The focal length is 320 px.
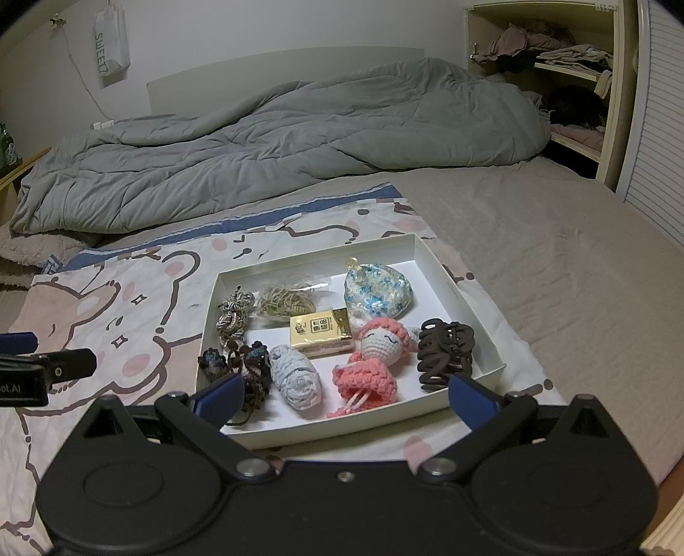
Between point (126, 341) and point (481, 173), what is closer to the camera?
point (126, 341)

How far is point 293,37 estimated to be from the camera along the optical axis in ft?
3.065

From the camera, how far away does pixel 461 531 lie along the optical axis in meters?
0.038

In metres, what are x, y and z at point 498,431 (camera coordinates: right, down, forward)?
(0.036, 0.032, 0.065)

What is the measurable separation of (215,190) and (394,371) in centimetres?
67.3

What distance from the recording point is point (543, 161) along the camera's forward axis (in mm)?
880

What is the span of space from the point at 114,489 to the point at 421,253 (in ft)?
1.566

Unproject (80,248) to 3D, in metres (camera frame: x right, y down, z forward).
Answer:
(-0.779, -0.141, 0.670)

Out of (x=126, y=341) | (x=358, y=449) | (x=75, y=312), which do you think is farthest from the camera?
(x=75, y=312)

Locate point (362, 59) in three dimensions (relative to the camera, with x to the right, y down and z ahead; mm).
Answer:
(53, -975, 1041)

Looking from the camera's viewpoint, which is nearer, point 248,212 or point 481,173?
point 248,212

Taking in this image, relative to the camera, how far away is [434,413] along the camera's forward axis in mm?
309

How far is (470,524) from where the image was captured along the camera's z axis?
39 millimetres

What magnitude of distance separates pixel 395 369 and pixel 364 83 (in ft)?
3.354

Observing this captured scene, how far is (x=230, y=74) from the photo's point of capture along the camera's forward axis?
0.958 meters

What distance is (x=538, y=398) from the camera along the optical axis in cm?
29.2

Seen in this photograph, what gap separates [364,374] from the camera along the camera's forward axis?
0.306 metres

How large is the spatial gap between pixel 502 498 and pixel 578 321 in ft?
1.590

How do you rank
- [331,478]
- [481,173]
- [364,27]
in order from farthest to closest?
[364,27] → [481,173] → [331,478]

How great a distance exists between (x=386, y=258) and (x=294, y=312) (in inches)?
7.09

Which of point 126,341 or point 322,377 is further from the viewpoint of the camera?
point 126,341

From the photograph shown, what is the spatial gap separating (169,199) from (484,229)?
2.529ft

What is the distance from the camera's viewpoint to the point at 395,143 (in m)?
0.816
